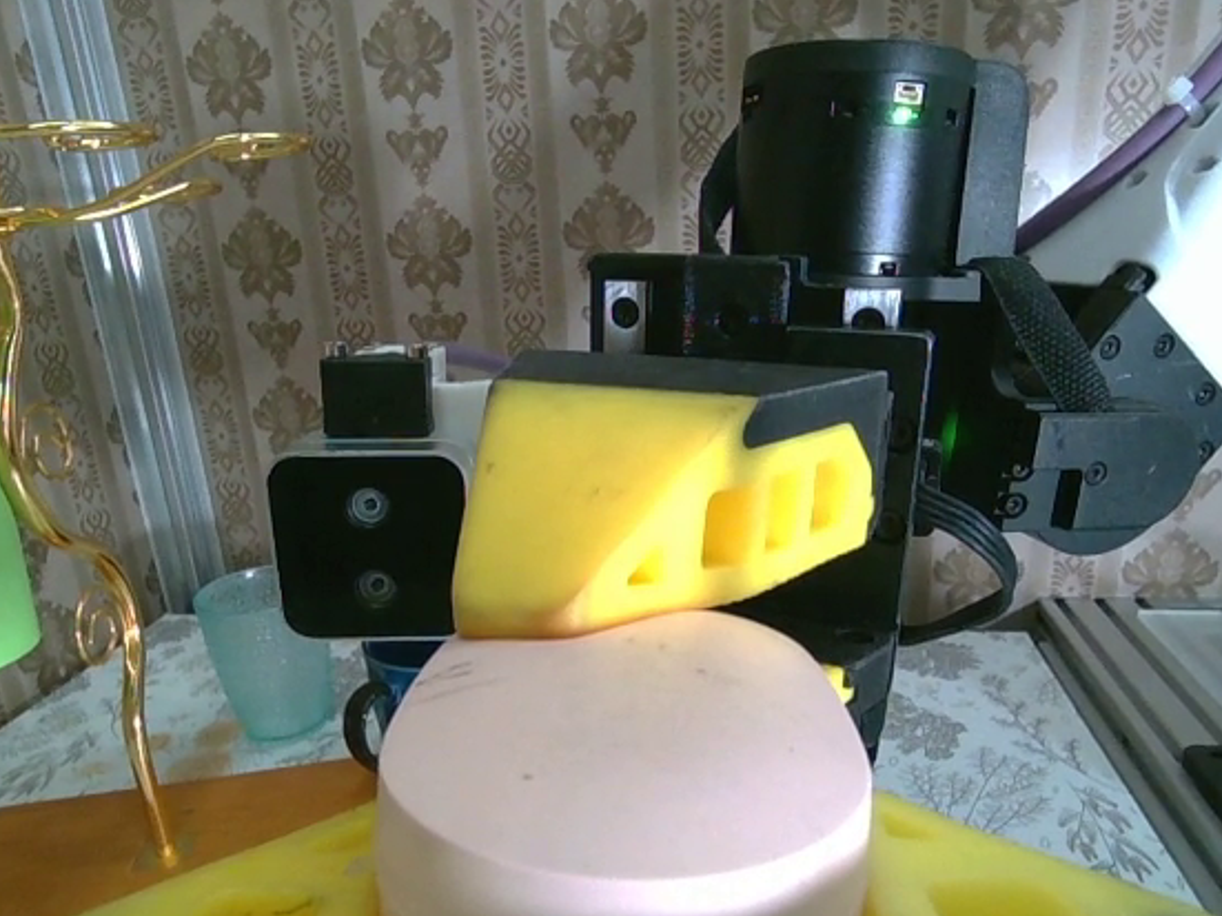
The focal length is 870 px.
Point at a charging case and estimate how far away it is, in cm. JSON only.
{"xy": [624, 828], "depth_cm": 5.8}
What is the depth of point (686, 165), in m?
0.620
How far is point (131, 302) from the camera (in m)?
0.699
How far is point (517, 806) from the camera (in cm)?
6.0
